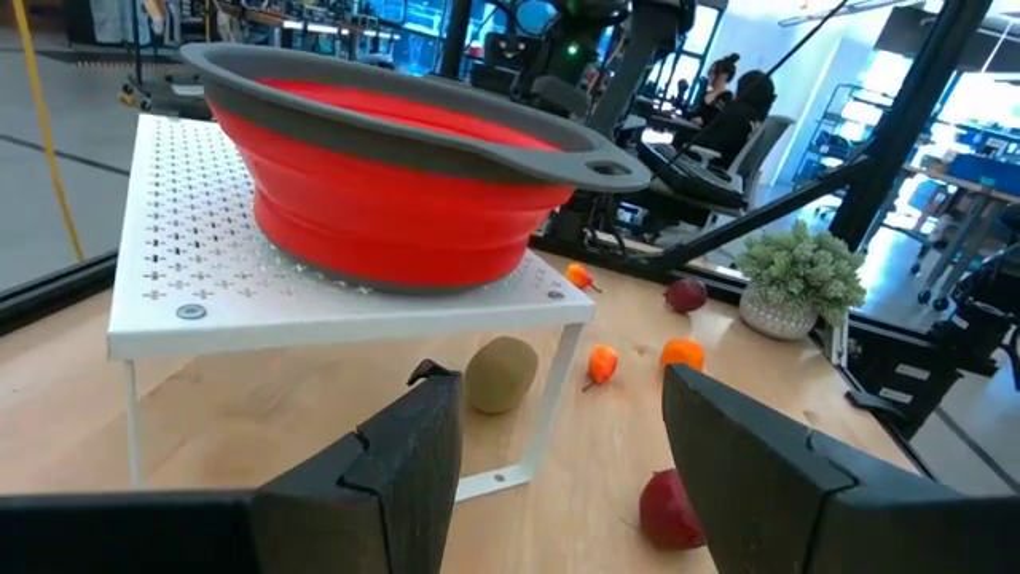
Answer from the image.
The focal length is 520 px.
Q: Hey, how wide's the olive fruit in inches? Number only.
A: 1.9
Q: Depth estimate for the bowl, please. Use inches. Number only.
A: 7.0
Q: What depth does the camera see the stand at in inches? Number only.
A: 8.9
